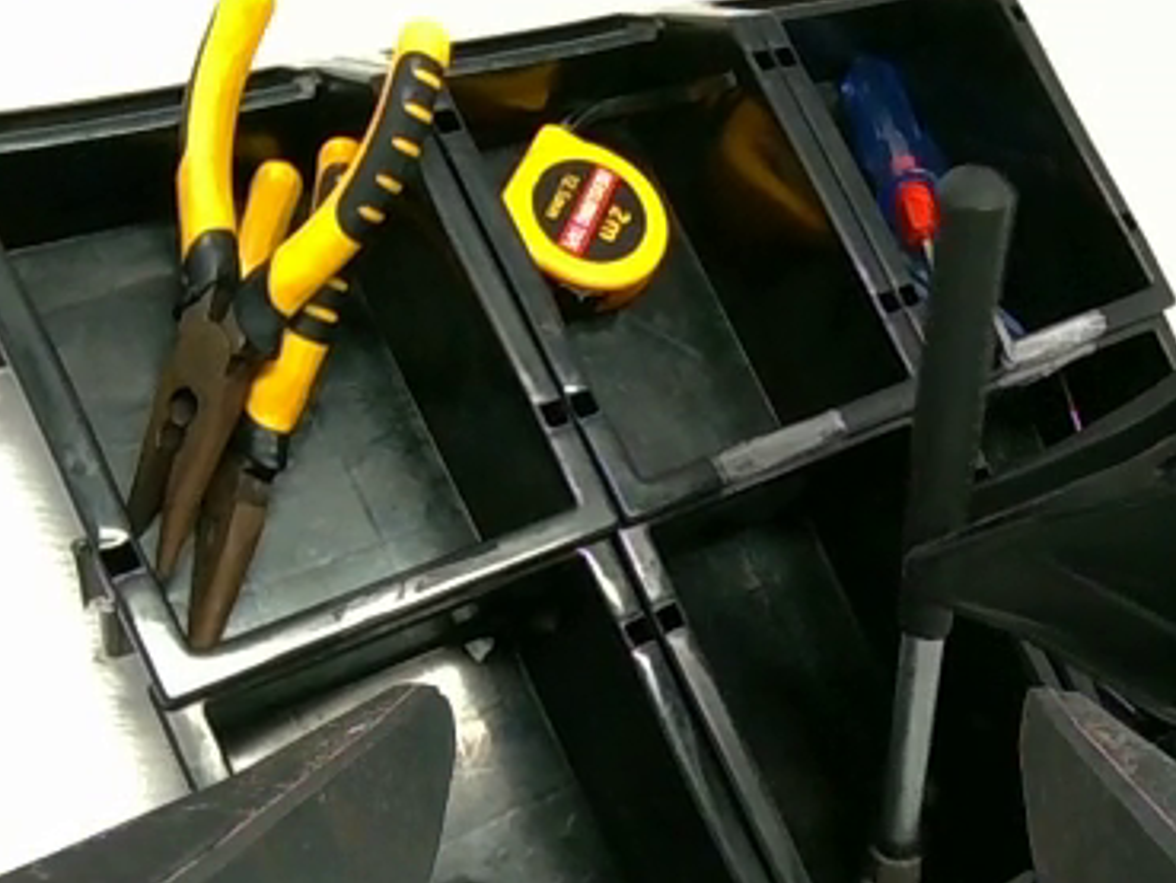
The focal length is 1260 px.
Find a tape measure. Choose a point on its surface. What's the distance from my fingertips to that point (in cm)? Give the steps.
Where the fingertips would meet: at (731, 717), depth ≈ 14.9 cm
Tape measure: at (584, 205), depth ≈ 42.3 cm
Forward = object depth − fingertip depth = 42.3 − 14.9 = 27.4 cm
Right of the fingertips ≈ -5.9 cm
Down from the fingertips ≈ -14.2 cm
Straight-line distance = √(forward² + right² + down²) = √(27.4² + (-5.9)² + (-14.2)²) = 31.4 cm
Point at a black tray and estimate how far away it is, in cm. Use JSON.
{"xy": [441, 476], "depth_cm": 39.8}
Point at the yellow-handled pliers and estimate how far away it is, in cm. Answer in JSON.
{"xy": [237, 301], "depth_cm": 33.0}
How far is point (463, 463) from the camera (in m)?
0.385
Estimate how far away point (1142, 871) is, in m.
0.101
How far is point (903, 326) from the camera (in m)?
0.396
